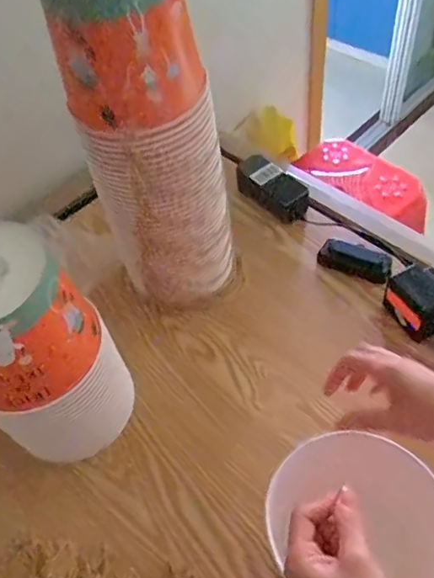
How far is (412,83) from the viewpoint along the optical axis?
7.323 feet

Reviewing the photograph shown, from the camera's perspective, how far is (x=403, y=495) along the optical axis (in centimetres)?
59.3

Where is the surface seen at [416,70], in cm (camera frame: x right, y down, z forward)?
(83.3, -91.1, 221.4)

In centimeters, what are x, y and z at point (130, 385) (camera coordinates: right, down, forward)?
(-11.7, 13.1, 70.2)

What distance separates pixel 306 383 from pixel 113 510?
0.29 metres

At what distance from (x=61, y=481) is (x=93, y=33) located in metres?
0.50

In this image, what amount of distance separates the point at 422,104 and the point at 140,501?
91.77 inches

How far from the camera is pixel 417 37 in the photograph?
208.1 cm

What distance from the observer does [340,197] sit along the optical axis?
0.89 m

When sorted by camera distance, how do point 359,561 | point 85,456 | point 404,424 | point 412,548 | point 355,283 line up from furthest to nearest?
point 355,283 > point 85,456 > point 412,548 > point 404,424 > point 359,561

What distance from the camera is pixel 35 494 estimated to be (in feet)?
2.05

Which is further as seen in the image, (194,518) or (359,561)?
(194,518)

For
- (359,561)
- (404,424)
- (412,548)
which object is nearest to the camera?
(359,561)

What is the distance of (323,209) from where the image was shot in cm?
88.4

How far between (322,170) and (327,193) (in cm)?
33.6

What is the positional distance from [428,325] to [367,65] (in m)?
2.00

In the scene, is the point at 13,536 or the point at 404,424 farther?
the point at 13,536

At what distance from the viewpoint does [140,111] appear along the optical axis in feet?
1.76

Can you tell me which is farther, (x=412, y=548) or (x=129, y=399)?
(x=129, y=399)

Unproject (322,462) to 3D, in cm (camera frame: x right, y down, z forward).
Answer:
(12.5, 20.7, 61.2)

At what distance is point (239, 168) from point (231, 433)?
1.521 ft

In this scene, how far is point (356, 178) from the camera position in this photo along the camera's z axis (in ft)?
3.83

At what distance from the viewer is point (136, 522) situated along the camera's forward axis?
603 mm
